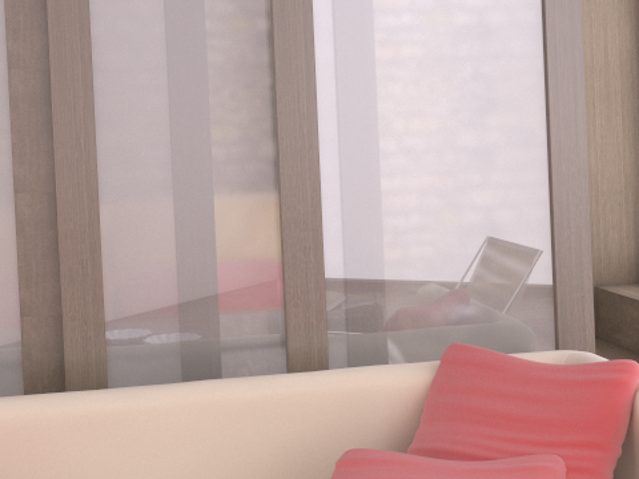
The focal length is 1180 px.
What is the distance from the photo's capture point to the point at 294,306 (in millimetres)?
2909

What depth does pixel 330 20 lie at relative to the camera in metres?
2.87

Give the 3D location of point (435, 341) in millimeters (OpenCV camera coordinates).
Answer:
(293, 254, 3000)

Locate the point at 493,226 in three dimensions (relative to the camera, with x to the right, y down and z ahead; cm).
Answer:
(44, -3, 300)

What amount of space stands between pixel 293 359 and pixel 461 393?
1.57ft

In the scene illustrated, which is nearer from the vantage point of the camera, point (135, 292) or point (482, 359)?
point (482, 359)

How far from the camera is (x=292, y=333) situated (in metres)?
2.91

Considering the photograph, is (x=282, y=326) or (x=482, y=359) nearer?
(x=482, y=359)

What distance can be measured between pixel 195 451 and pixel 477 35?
1.23 m

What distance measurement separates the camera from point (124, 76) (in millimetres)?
2838

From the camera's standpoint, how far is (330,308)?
2.94m

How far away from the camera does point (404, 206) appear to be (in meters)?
2.95

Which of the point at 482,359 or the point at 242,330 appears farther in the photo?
the point at 242,330

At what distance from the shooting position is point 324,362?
2.94m

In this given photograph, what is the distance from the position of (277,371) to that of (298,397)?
0.30 meters

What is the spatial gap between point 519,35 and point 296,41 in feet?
1.90

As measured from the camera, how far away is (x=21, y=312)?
2.88 metres

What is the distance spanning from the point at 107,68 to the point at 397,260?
86 cm

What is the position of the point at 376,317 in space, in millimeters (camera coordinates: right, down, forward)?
(141, 192, 2963)

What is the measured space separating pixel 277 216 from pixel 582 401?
895 mm

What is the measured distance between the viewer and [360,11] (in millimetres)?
2885
